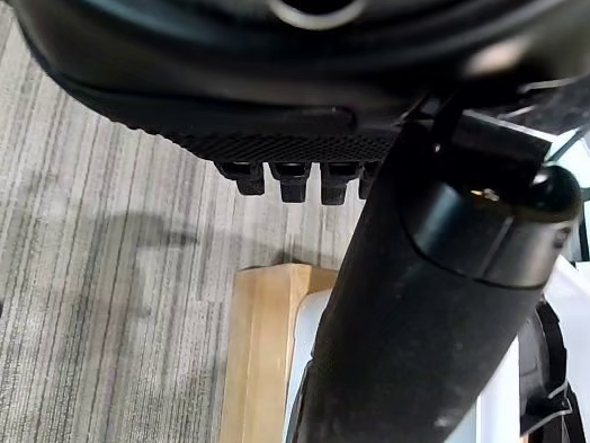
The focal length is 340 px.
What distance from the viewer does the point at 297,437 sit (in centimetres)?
8.4

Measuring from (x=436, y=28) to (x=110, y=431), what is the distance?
0.622 metres

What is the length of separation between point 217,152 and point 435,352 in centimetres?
7.0

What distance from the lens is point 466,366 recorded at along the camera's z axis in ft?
0.202

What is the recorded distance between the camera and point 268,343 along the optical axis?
532mm

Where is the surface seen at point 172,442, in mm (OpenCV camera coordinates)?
(-187, 340, 532)

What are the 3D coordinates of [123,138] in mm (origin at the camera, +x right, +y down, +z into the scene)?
(-274, -133, 570)

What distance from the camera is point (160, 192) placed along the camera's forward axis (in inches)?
23.08

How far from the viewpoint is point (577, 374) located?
499 millimetres

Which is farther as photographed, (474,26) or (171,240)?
(171,240)

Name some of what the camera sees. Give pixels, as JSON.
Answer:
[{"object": "wooden board", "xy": [268, 372]}]

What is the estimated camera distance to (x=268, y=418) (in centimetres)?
49.9

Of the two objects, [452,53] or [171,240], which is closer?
[452,53]

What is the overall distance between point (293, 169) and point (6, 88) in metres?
0.572

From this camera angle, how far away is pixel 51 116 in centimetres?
52.7

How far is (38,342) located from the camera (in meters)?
0.475

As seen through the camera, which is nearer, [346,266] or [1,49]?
[346,266]
